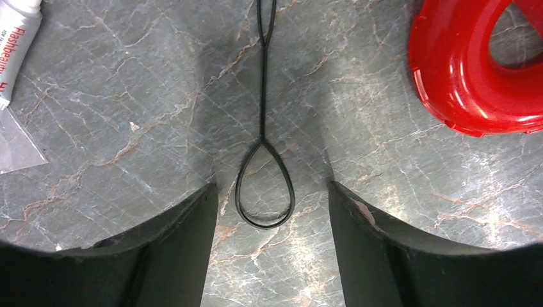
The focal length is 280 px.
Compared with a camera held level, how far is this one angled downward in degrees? 62 deg
